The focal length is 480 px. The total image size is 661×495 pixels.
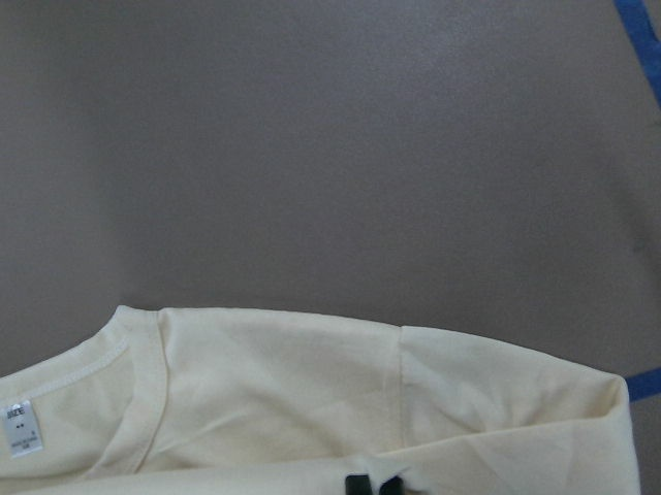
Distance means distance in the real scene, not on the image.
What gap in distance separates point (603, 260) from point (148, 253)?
20.6 cm

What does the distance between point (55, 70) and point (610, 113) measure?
0.263 m

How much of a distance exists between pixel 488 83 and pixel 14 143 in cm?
23.8

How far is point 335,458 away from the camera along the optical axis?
8.38 inches

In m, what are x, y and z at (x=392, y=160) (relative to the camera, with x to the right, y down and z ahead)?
(0.027, -0.038, 0.211)

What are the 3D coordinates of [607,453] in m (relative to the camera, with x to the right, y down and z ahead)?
(0.108, 0.081, 0.186)

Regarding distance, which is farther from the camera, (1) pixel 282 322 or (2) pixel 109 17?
(2) pixel 109 17

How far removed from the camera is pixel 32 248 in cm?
24.7

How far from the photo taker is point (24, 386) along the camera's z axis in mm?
246

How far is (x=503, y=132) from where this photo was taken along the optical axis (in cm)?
20.3

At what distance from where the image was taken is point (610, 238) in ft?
0.641

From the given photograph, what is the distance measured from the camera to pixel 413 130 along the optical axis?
0.688 feet

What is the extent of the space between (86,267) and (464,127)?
195mm

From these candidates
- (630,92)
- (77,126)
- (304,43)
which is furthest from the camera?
(77,126)

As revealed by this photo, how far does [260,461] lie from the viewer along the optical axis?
220 mm

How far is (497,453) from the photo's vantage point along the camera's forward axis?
0.195m

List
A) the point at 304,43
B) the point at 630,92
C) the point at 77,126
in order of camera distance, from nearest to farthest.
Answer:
the point at 630,92
the point at 304,43
the point at 77,126

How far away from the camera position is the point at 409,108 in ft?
0.689

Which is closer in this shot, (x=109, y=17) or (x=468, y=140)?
(x=468, y=140)

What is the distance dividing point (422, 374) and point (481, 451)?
38 millimetres

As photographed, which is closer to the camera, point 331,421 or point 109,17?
point 331,421

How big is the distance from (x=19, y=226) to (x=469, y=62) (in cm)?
23.7

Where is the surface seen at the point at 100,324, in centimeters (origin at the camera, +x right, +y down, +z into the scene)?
(-11.6, 3.9, 24.0)
